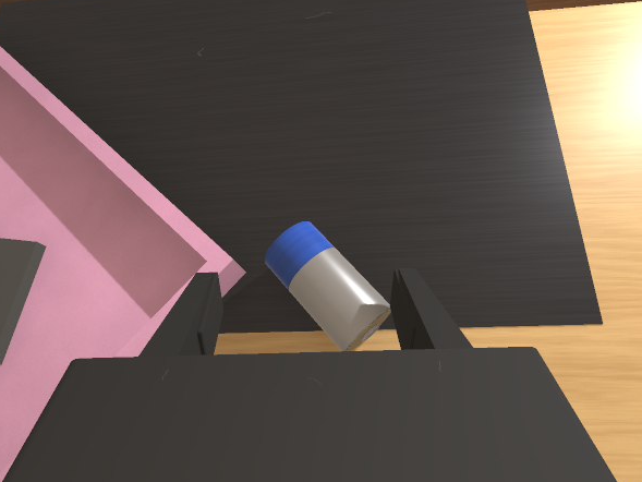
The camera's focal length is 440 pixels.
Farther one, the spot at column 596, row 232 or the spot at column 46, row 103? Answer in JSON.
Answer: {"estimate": "spot at column 46, row 103"}
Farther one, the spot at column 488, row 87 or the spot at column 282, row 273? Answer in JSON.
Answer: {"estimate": "spot at column 488, row 87"}
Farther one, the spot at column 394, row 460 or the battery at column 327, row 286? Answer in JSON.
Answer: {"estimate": "battery at column 327, row 286"}
